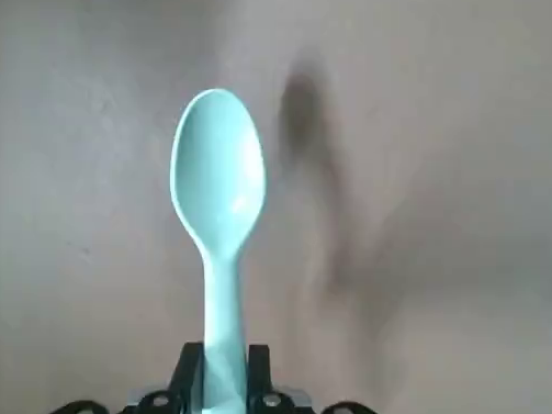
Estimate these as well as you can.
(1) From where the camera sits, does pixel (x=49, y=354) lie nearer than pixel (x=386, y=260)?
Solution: no
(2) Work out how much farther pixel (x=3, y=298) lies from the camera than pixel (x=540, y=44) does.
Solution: ~133 millimetres
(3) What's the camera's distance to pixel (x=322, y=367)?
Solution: ~203 millimetres
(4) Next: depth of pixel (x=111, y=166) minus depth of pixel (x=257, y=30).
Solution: ~43 millimetres
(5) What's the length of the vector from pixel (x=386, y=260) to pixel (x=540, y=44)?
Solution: ~88 millimetres
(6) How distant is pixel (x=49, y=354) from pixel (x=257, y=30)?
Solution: ~247 millimetres
